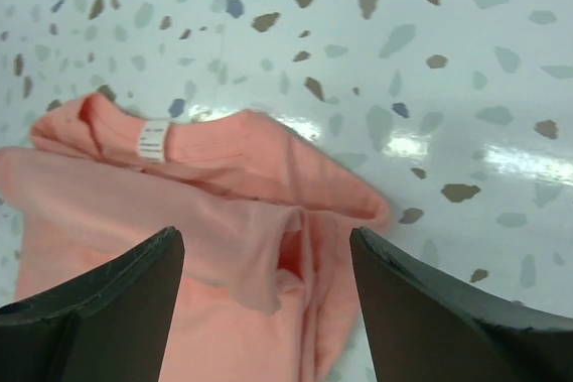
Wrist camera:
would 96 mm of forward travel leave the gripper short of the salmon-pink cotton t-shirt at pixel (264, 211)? nope
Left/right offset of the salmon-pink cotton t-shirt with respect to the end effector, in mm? 1 mm to the left, roughly.
